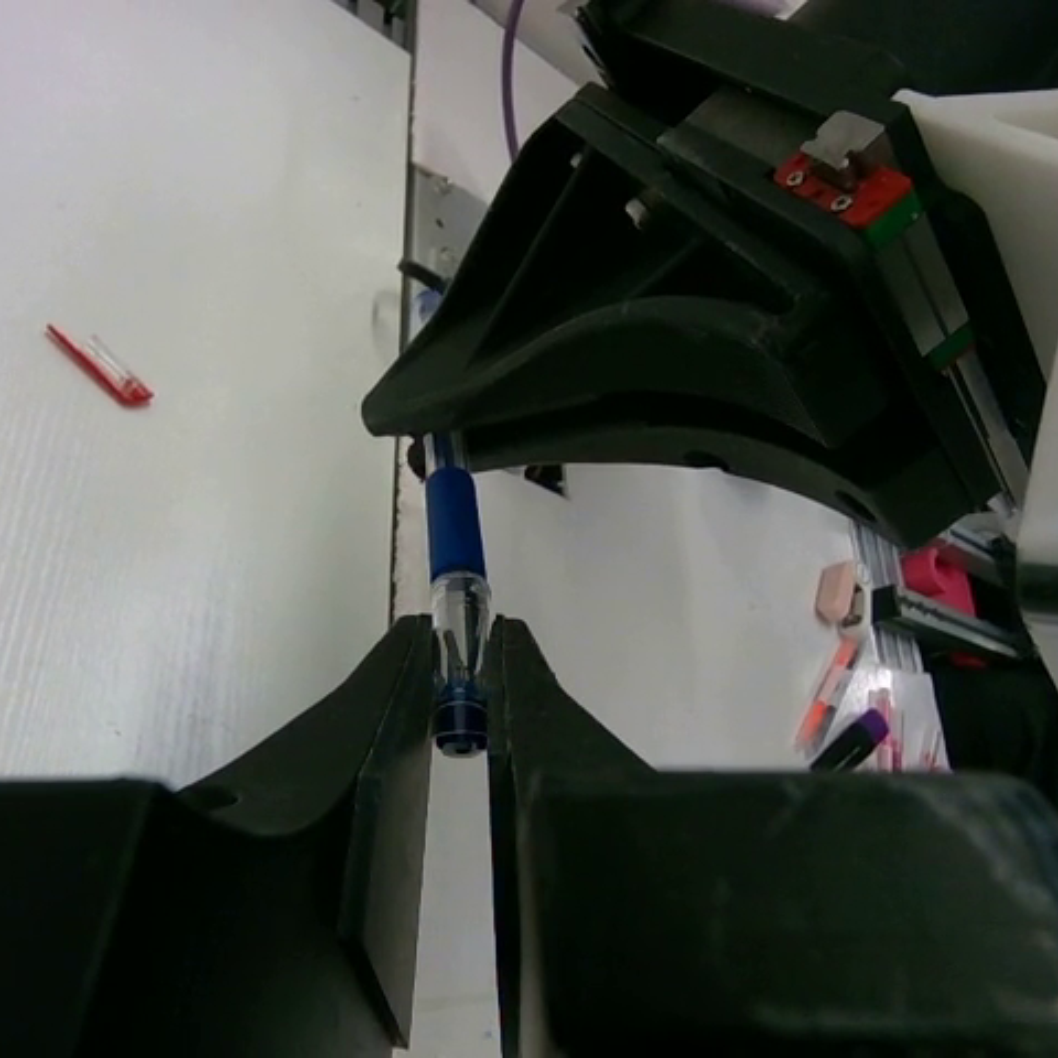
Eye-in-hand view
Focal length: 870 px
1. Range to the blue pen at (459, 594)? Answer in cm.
15.1
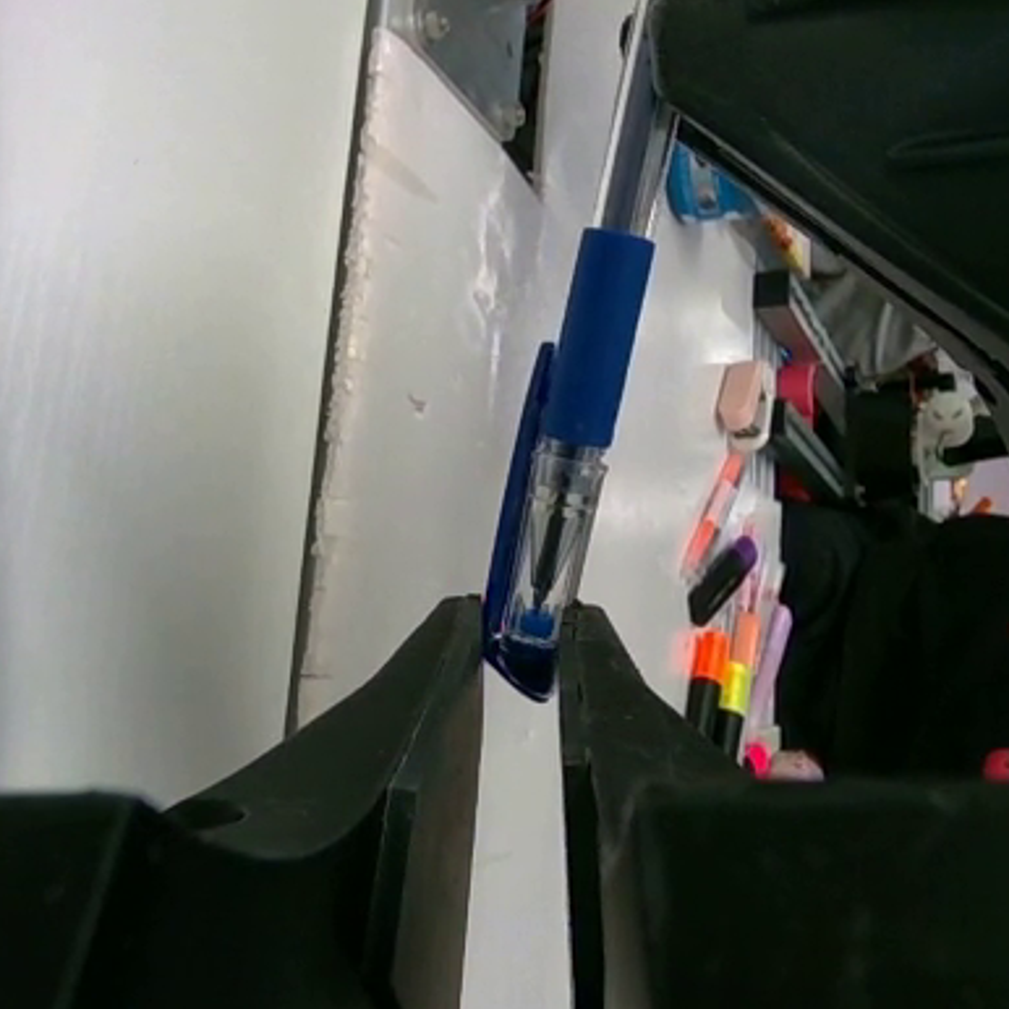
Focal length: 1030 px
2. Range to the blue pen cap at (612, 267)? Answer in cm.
13.6
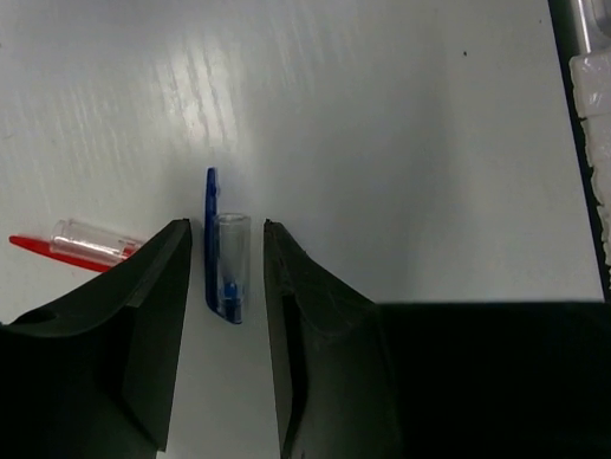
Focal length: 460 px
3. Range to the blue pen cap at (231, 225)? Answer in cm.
15.1
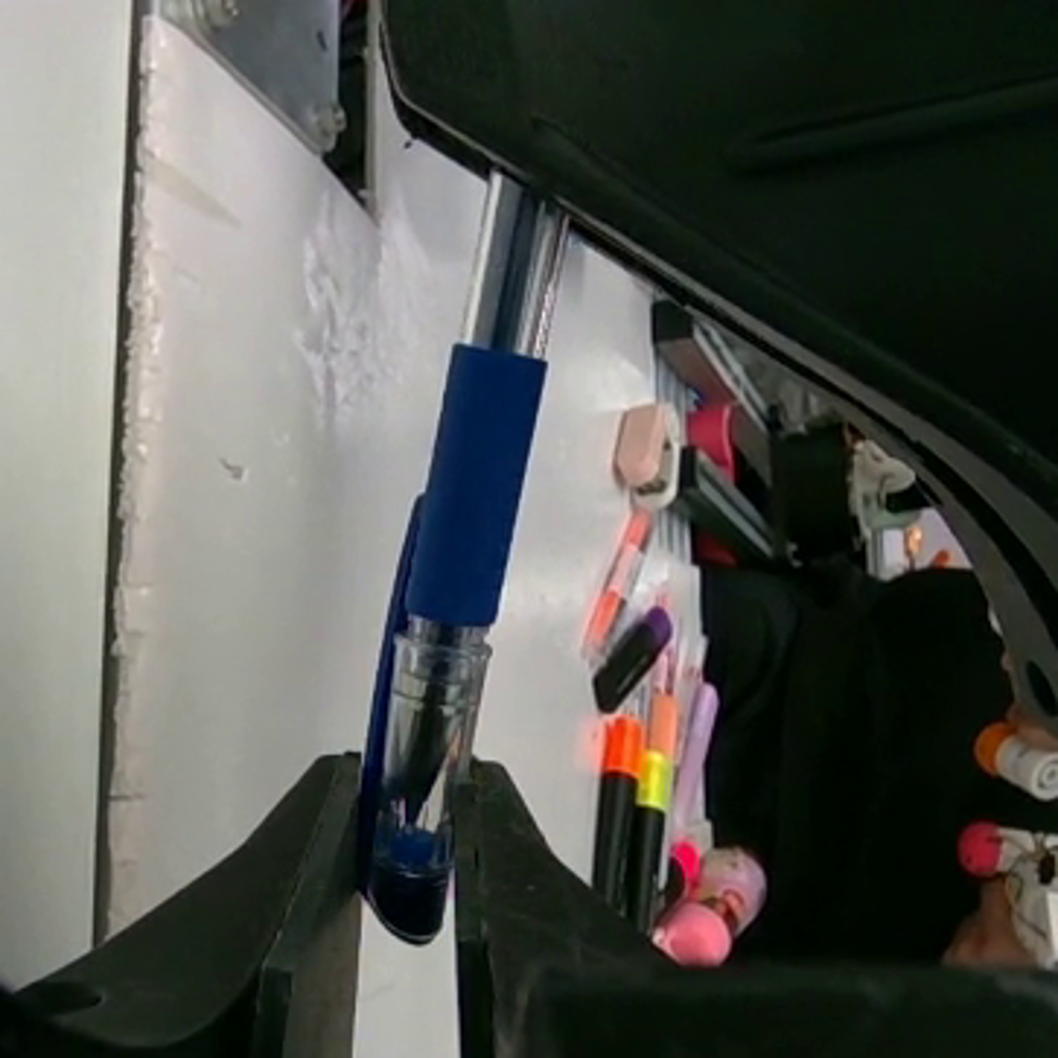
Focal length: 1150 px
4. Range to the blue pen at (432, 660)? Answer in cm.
12.3
